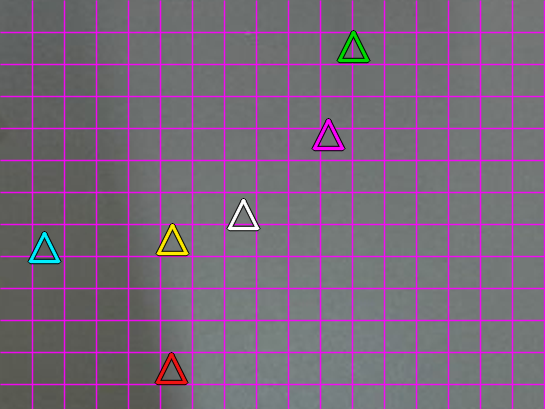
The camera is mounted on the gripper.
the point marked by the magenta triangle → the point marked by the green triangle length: 1.4 inches.
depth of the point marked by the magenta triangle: 12.7 inches.
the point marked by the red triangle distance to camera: 13.2 inches.
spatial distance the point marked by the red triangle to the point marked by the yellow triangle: 2.0 inches.
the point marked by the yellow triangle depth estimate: 12.9 inches.
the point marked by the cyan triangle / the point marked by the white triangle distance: 3.2 inches.
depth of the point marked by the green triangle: 12.5 inches.
